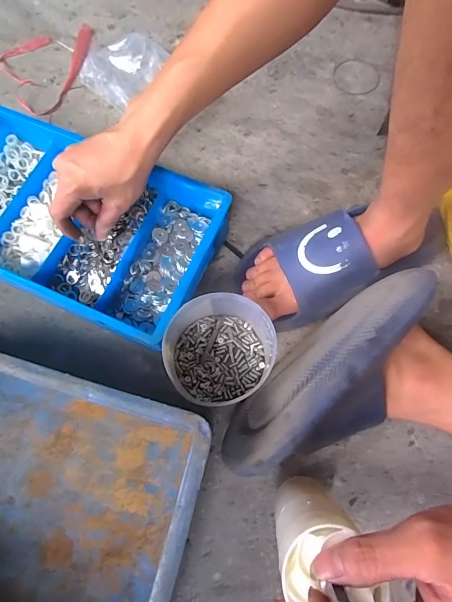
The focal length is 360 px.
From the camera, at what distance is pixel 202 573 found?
37.8 centimetres

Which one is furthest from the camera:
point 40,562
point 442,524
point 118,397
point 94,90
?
point 94,90

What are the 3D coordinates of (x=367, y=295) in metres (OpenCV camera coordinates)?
(0.161, -0.006, 0.420)

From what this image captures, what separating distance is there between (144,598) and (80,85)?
700 mm

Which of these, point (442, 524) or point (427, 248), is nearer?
point (442, 524)

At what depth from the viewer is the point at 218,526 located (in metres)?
0.390

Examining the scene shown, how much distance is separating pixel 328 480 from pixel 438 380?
0.165 m

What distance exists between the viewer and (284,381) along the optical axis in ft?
1.265

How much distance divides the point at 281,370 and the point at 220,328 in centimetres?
8.9

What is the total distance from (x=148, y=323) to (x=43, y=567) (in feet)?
0.916

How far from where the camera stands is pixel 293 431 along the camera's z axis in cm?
31.8

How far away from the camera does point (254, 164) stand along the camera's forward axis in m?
0.541

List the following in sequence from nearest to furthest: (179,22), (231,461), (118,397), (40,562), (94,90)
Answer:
1. (118,397)
2. (231,461)
3. (40,562)
4. (94,90)
5. (179,22)

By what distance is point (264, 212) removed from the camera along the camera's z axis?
1.692ft

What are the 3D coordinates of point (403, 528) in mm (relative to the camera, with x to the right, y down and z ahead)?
(96, 123, 195)

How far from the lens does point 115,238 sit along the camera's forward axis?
0.447m

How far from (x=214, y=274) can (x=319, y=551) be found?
0.336m

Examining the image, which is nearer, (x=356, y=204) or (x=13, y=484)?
(x=13, y=484)

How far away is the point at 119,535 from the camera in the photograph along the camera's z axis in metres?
0.383

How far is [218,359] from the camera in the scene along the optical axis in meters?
0.441

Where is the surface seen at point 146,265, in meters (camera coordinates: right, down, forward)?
(-0.101, -0.045, 0.463)

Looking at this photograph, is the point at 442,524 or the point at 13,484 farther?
the point at 13,484

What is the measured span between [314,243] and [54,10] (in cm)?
65.2
